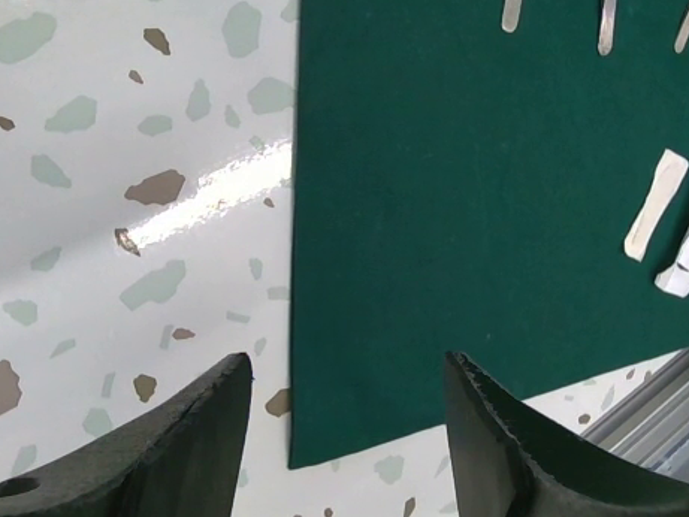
Depth reading at the spot at (120, 350)? I need it in inches. Roughly is fine.
about 9 inches
Is the distance from the camera to the spot at (91, 253) smaller than the distance from the camera to the spot at (362, 414)? Reply YES or NO.
YES
Estimate how far from the lens the spot at (620, 422) is. I need it in inches. Roughly is fine.
about 17 inches
how far the spot at (362, 414) from the spot at (120, 350)
I need it in inches. Roughly is fine.
about 5 inches
